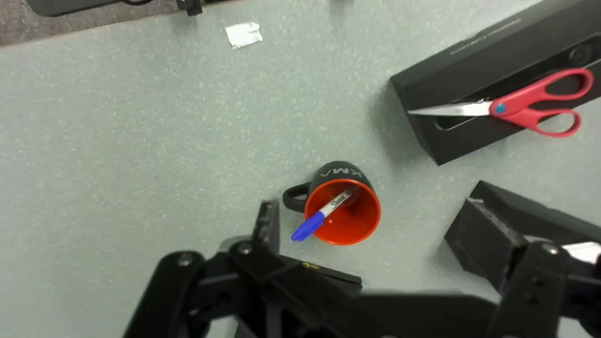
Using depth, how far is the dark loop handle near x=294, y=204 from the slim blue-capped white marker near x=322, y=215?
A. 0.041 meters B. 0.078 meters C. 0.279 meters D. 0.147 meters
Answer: A.
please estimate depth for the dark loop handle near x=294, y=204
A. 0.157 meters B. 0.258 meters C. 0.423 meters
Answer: C.
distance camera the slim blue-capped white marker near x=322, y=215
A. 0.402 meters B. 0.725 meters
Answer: A.
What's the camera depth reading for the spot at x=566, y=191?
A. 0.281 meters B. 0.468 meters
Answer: B.
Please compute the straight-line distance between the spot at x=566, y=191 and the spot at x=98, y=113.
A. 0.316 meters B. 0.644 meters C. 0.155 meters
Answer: B.
